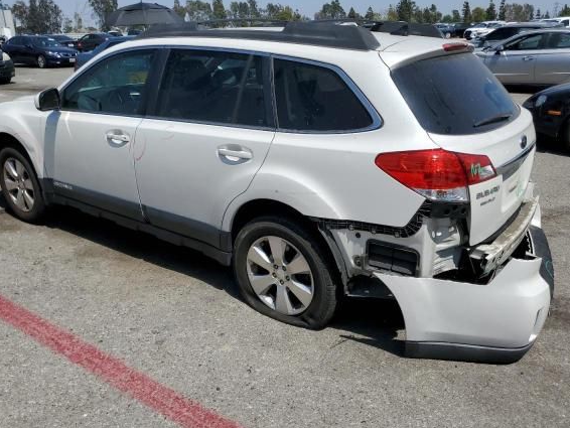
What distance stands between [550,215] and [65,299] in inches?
174

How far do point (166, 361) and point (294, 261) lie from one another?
92cm

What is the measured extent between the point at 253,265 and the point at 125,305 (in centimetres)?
94

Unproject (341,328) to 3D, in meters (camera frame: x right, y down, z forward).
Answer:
(0.35, 0.71, 3.68)

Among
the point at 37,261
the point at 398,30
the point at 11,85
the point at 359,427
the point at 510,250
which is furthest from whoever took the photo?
the point at 11,85

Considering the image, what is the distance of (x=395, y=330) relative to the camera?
366cm

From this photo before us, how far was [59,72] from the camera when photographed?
23.7 meters

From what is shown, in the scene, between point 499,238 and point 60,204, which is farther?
point 60,204

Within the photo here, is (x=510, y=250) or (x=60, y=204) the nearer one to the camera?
(x=510, y=250)

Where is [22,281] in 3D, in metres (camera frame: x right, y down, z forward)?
(-1.91, 0.49, 4.35)

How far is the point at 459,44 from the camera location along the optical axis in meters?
3.66

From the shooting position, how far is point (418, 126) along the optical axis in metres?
3.02

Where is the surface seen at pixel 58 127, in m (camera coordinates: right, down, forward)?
(-1.82, -0.70, 4.77)

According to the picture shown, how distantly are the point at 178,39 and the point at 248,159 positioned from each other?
3.81 ft

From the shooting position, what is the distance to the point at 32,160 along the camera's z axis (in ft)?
16.7

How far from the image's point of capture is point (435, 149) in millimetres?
2938

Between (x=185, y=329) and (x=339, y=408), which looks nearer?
(x=339, y=408)

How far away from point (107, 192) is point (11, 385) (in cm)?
175

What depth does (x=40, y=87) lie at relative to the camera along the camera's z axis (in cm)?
1797

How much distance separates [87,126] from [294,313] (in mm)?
2202

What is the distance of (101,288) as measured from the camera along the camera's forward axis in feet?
13.9

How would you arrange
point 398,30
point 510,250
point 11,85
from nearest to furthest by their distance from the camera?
1. point 510,250
2. point 398,30
3. point 11,85

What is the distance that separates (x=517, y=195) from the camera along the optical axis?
11.7 ft
